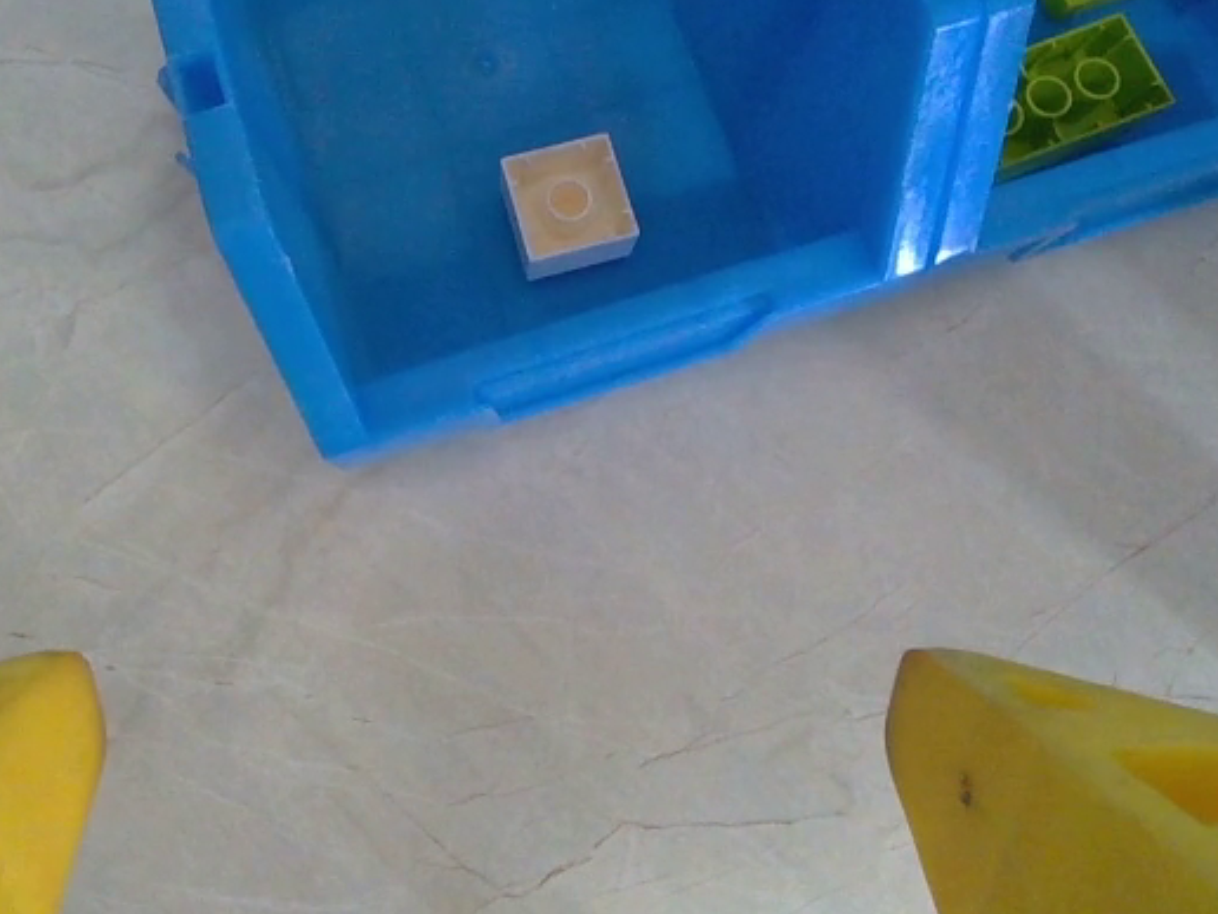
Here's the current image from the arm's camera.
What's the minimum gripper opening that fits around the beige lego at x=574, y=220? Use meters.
roughly 0.034 m
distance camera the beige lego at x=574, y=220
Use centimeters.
About 25.8 cm.
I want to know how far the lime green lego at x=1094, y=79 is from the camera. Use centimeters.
Somewhere near 27.5 cm.
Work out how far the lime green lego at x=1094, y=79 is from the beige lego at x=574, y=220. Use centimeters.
Roughly 16.5 cm.
